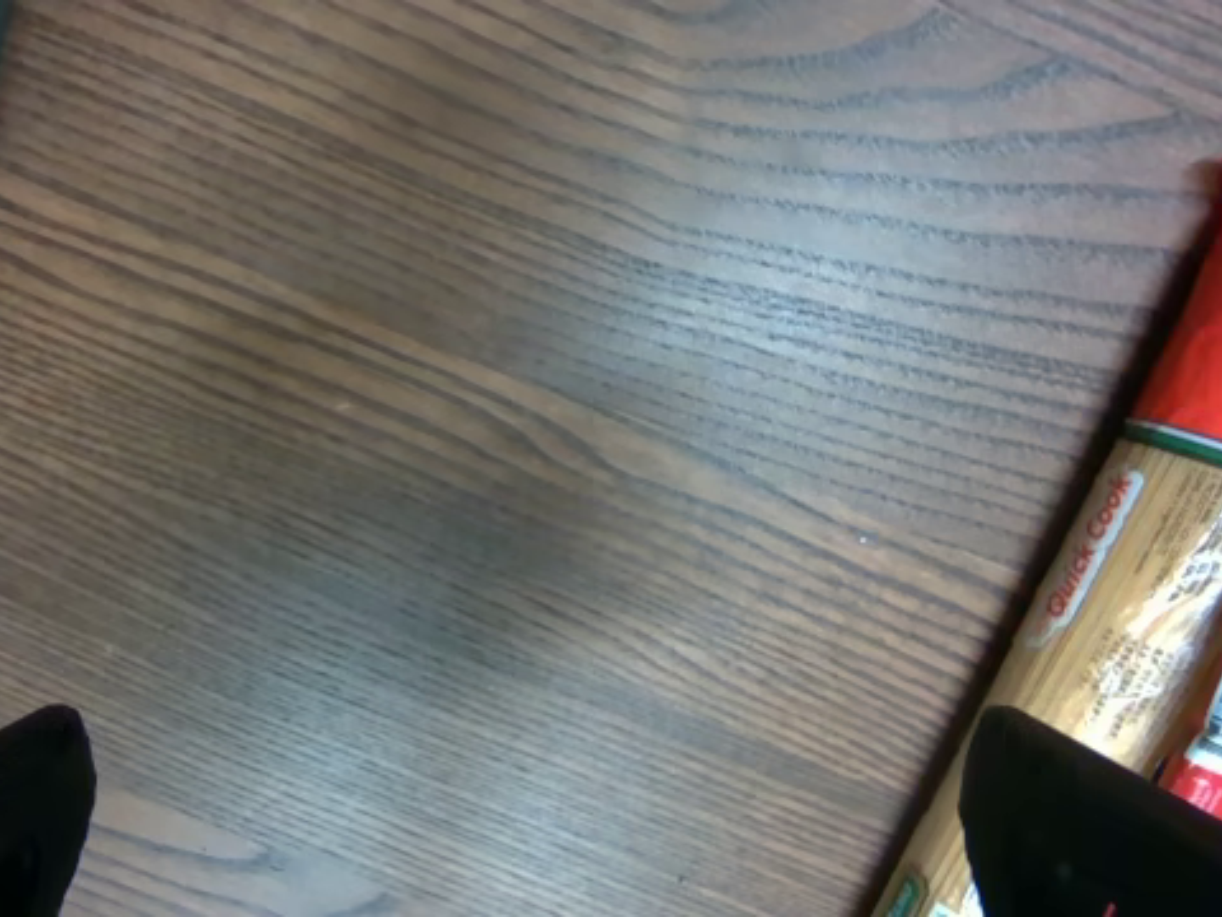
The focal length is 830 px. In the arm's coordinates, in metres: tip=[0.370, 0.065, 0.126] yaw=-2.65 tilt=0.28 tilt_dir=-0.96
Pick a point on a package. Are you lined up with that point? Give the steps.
Package: at (1210, 472)
Where the gripper would land: (528, 500)
Error right in the image ~ 0.164 m
Error up in the image ~ 0.013 m
Image right, in the arm's axes = (cos(yaw), sin(yaw)) = (cos(-2.65), sin(-2.65)) = (-0.882, -0.472)
Image up, in the arm's axes = (-sin(yaw), cos(yaw)) = (0.472, -0.882)
Move = error right * image right + error up * image up = 0.164 * (-0.882, -0.472) + 0.013 * (0.472, -0.882) = (-0.139, -0.089) m
Goal = tip + move = (0.370, 0.065) + (-0.139, -0.089) = (0.231, -0.024) m
Length of the move = sqrt((-0.139)**2 + (-0.089)**2) = 0.165 m
Lined up (within 0.02 m)? 0.165 >= 0.02, so no
